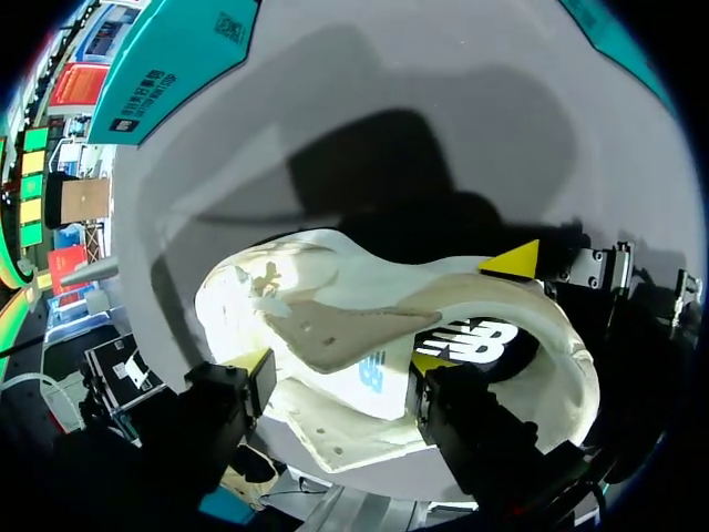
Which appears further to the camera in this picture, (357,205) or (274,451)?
(274,451)

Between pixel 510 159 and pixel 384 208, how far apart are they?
10.1cm

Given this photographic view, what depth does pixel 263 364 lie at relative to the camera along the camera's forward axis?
3.61 inches

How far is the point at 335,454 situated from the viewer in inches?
3.26

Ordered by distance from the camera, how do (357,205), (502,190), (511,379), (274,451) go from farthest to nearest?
(274,451), (357,205), (502,190), (511,379)

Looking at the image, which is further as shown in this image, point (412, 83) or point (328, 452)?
point (412, 83)

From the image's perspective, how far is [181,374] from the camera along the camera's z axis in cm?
37.1

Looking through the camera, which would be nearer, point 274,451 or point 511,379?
point 511,379

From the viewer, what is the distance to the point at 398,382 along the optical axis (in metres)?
0.10

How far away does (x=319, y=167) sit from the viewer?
174 millimetres

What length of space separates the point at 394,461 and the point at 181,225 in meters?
0.41

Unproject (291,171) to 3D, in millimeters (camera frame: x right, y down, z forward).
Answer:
(-46, -79, 183)

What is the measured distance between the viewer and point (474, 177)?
0.439 ft

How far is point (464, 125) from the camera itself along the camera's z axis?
0.418 ft

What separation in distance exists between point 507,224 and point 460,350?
0.09 meters

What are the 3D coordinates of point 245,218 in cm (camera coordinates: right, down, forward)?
(-9.9, -4.5, 21.2)

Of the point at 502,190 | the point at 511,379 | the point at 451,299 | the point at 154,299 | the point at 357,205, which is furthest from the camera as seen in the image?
the point at 154,299

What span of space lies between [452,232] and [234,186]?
8.06 inches

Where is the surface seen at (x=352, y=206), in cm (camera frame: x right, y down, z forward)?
(0.5, -4.3, 17.1)

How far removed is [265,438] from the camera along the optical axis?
29.3cm

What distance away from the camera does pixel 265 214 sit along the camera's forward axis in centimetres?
20.1

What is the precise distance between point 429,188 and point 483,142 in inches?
2.15
